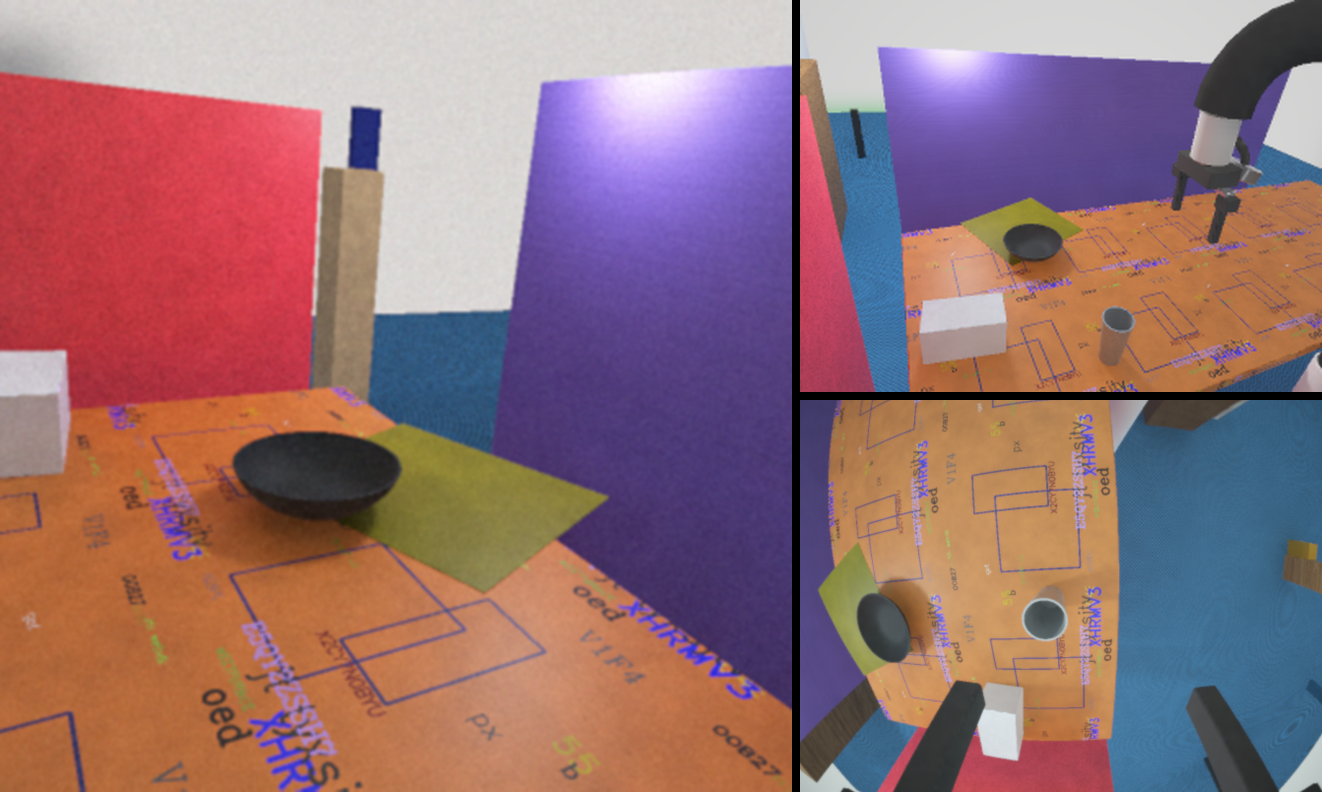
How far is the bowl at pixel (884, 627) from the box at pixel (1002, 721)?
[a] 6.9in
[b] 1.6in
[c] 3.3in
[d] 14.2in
d

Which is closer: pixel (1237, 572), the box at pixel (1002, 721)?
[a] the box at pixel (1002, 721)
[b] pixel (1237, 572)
a

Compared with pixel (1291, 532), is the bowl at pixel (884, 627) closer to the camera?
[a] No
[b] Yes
b

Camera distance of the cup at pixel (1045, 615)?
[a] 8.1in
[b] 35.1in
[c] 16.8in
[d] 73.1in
c

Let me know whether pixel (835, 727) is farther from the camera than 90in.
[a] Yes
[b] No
b

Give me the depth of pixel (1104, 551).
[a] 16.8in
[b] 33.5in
a

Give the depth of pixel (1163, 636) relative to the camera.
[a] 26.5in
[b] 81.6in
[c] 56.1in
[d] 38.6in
c

